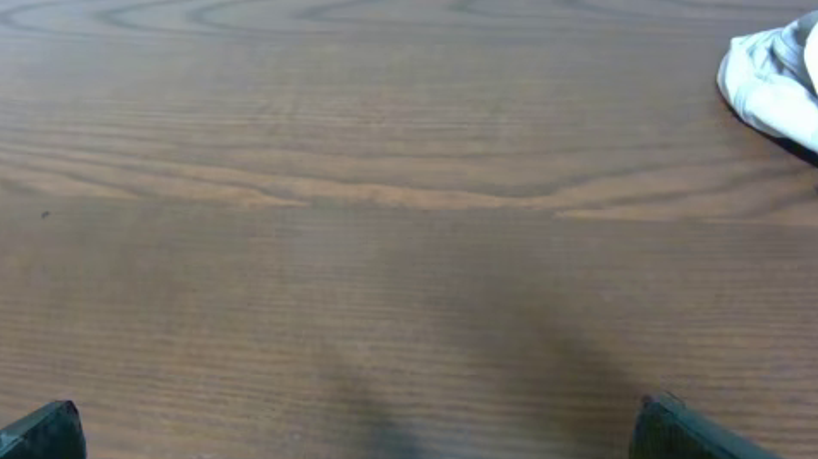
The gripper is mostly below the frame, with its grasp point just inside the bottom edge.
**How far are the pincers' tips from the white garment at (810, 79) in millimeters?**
around 374 mm

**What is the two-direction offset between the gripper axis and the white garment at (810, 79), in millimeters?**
right: 266 mm / up: 23 mm

